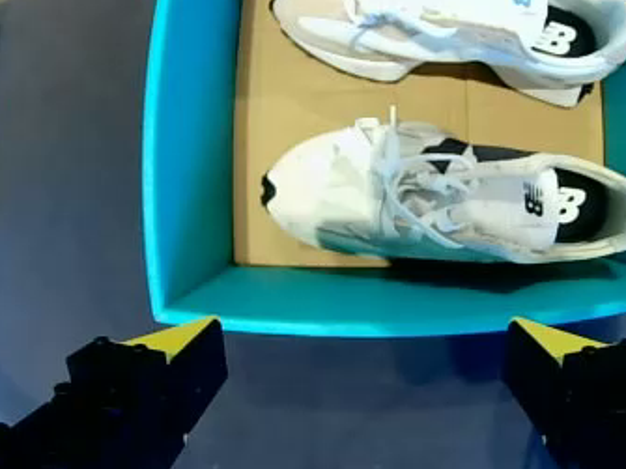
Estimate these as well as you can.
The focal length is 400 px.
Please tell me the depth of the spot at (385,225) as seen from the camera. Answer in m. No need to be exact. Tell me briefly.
0.25 meters, roughly.
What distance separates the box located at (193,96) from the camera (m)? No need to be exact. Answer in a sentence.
It's roughly 0.25 meters from the lens.
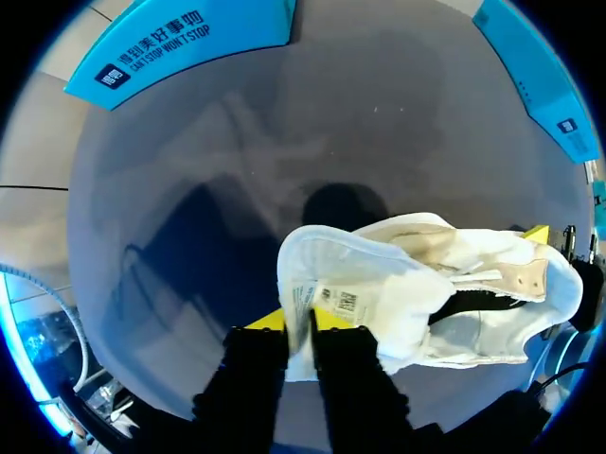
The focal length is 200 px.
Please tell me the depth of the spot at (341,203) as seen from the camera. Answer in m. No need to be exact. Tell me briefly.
0.16 meters, roughly.
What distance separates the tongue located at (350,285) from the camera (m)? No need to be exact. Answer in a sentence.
It's roughly 0.12 meters from the lens.
